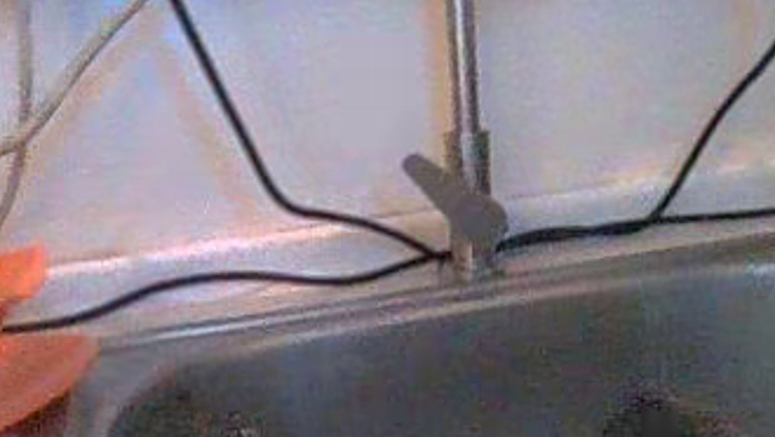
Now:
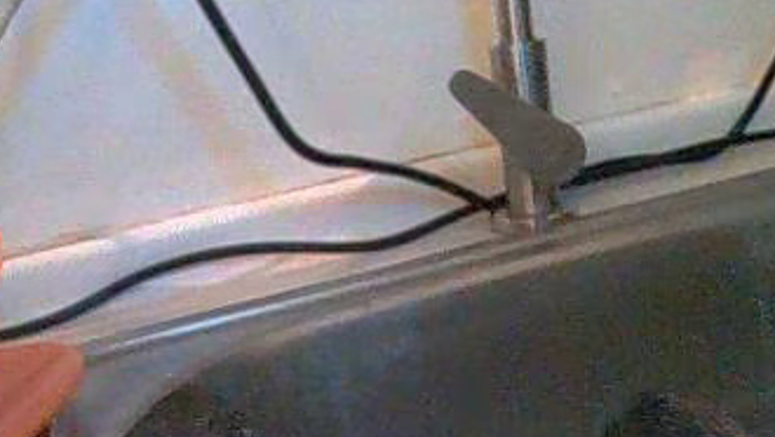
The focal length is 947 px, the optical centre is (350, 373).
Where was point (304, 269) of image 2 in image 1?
[283, 295]
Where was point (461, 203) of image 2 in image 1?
[415, 253]
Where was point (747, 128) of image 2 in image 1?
[664, 211]
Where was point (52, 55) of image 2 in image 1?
[99, 111]
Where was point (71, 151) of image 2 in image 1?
[106, 186]
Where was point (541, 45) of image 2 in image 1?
[485, 135]
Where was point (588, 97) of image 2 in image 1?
[527, 177]
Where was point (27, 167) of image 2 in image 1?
[70, 196]
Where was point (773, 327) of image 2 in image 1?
[654, 377]
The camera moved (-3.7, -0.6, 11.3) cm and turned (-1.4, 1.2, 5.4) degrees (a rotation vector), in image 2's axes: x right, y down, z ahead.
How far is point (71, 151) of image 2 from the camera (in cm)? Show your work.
Same point in image 1: (106, 186)
Lens distortion: small
Corrected for the turn = (106, 186) rotated by (1.4, -1.2, -5.4) degrees = (66, 186)
Disparity in y = 186 - 151 = 35 px
Pixels from centre = 186 - 373 = -187 px
Depth = (focal length * move down - pixels from centre * move ahead) / disparity = (947 * (-0.6) - (-187) * 11.3) / 35 = (-568.2 - (-2113.1)) / 35 = 1544.9 / 35 = 44.1 cm
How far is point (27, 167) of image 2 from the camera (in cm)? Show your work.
Same point in image 1: (70, 196)
Lens distortion: small
Corrected for the turn = (70, 196) rotated by (1.4, -1.2, -5.4) degrees = (30, 199)
Disparity in y = 199 - 167 = 32 px
Pixels from centre = 199 - 373 = -174 px
Depth = (focal length * move down - pixels from centre * move ahead) / disparity = (947 * (-0.6) - (-174) * 11.3) / 32 = (-568.2 - (-1966.2)) / 32 = 1398 / 32 = 43.7 cm
